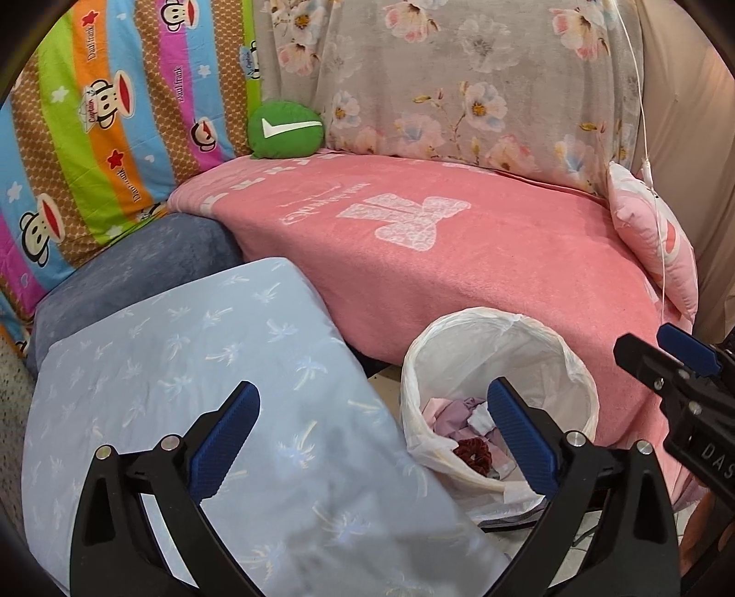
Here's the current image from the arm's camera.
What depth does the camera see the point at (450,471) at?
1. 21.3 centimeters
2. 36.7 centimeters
1. 21.3 centimeters
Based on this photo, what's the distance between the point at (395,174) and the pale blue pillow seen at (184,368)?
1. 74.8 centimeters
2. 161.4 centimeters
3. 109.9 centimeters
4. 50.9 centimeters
1. 74.8 centimeters
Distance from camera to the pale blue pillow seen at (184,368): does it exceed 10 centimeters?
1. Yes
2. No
1. Yes
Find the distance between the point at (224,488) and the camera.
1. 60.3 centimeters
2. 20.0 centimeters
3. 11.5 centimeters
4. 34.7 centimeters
2. 20.0 centimeters
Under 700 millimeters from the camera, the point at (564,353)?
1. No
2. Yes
2. Yes
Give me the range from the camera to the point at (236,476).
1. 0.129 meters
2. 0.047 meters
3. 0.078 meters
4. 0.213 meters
4. 0.213 meters
